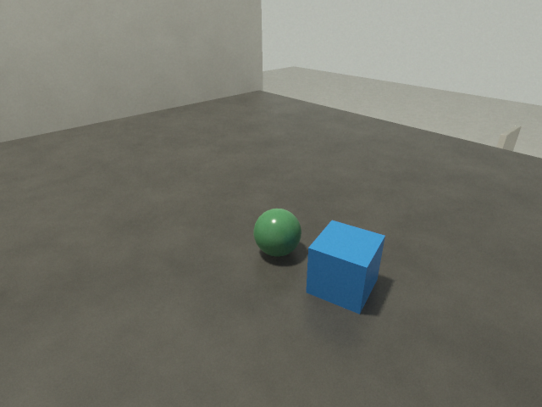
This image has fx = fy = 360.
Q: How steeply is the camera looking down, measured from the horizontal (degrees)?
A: 30
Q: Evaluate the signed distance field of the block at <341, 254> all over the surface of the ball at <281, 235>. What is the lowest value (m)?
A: 0.025
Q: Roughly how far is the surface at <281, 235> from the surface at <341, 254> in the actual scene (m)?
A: 0.062
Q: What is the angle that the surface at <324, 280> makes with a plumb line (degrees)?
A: 0
